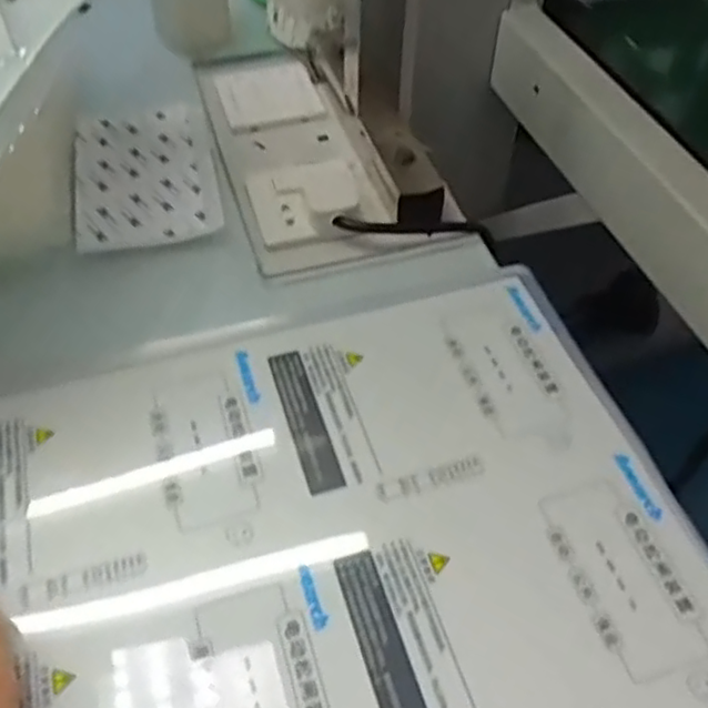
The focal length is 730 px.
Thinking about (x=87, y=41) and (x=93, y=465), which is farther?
(x=87, y=41)

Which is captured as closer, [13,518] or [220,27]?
[13,518]

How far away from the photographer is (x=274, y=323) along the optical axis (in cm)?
46.2

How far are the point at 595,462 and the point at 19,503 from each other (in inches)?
12.09

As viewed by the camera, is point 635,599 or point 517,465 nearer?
point 635,599

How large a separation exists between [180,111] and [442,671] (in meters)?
0.507

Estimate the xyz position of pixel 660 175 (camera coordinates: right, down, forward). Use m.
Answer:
(0.231, -0.134, 0.549)

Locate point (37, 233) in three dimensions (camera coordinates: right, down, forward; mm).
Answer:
(-225, -85, 517)

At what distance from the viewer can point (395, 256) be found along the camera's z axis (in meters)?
0.528

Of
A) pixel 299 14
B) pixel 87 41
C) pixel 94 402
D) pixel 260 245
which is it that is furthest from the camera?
pixel 299 14

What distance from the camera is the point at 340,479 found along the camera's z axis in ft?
1.287

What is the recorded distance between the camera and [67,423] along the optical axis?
0.415 m

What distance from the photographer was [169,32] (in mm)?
692

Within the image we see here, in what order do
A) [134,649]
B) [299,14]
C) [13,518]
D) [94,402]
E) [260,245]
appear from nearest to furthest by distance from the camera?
[134,649], [13,518], [94,402], [260,245], [299,14]

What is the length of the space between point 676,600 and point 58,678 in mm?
290

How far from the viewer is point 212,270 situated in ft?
1.697

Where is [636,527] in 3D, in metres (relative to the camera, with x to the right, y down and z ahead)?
(0.145, 0.089, 0.375)

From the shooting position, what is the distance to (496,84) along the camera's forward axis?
2.537 feet

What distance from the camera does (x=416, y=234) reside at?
0.537 metres

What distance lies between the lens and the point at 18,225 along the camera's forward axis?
512 millimetres

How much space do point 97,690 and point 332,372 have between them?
205 millimetres

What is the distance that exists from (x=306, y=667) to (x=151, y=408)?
17.0 centimetres

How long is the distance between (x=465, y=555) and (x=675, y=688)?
0.350 ft
